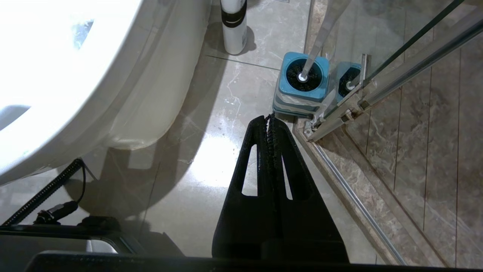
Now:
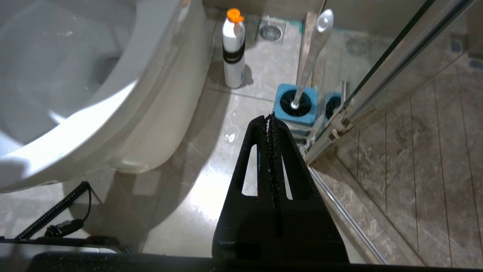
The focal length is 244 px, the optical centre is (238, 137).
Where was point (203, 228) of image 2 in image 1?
[204, 206]
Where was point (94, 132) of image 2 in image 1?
[66, 124]
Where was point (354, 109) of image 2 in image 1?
[376, 92]
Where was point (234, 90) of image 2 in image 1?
[234, 57]
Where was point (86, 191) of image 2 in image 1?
[80, 169]
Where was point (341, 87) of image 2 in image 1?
[361, 60]
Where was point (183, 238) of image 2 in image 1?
[183, 216]
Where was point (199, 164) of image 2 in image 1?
[197, 140]
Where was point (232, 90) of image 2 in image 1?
[232, 57]
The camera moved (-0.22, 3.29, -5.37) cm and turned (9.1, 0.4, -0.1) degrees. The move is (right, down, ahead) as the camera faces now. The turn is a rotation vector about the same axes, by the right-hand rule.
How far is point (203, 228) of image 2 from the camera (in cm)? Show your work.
In image 1: (204, 206)
Lens distortion: small
Without the rotation = (204, 206) rotated by (-9.1, -0.4, 0.1) degrees = (200, 250)
Disparity in y = 250 - 228 = 22 px
Pixels from centre = 250 - 137 = 113 px
Depth = (focal length * move down - pixels from centre * move ahead) / disparity = (244 * 3.29 - 113 * (-5.37)) / 22 = (802.76 - (-606.81)) / 22 = 1409.57 / 22 = 64.1 cm
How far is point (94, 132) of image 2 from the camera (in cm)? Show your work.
In image 1: (66, 124)
Lens distortion: small
Without the rotation = (66, 124) rotated by (-9.1, -0.4, 0.1) degrees = (63, 163)
Disparity in x = 63 - 94 = -31 px
Pixels from centre = 63 - 238 = -175 px
Depth = (focal length * move right - pixels from centre * move ahead) / disparity = (244 * (-0.22) - (-175) * (-5.37)) / (-31) = (-53.68 - 939.75) / (-31) = -993.43 / (-31) = 32.0 cm
